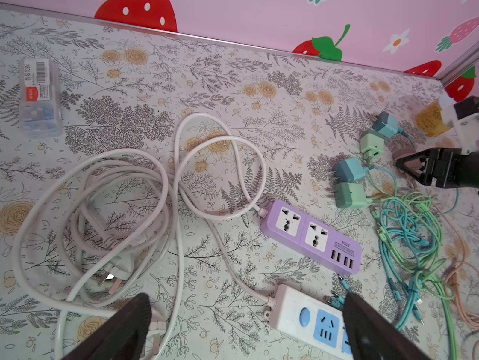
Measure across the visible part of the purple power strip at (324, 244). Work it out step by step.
Real size ~ 16.2 cm
Opposite edges: (267, 214), (360, 264)
Size in the image = sqrt((360 - 267)**2 + (264 - 214)**2) = 106 px
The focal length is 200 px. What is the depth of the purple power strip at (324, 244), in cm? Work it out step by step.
Depth = focal length * real size / size in the image = 200 * 16.2 / 106 = 30.6 cm
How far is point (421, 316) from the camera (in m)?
0.340
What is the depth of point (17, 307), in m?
0.221
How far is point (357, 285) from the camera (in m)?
0.331
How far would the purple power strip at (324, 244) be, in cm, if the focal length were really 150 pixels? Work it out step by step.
Depth = focal length * real size / size in the image = 150 * 16.2 / 106 = 22.9 cm
